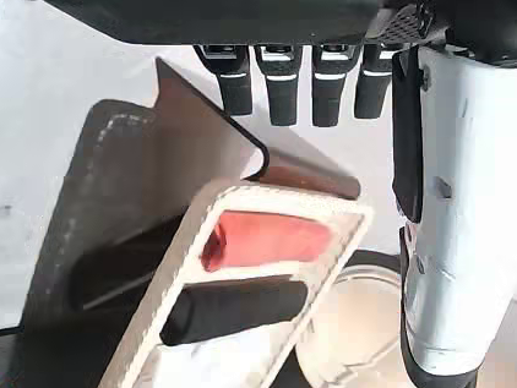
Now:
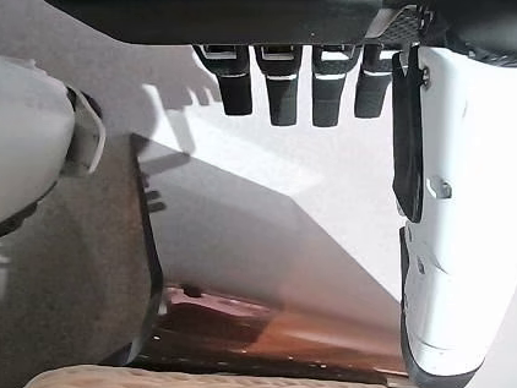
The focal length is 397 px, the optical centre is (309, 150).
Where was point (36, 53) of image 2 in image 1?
out of view
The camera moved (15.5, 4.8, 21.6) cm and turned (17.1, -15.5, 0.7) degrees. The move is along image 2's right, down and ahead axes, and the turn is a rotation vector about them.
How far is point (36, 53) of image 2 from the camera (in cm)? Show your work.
In image 1: out of view, so can't triangulate
Estimated depth ≈ 40.8 cm
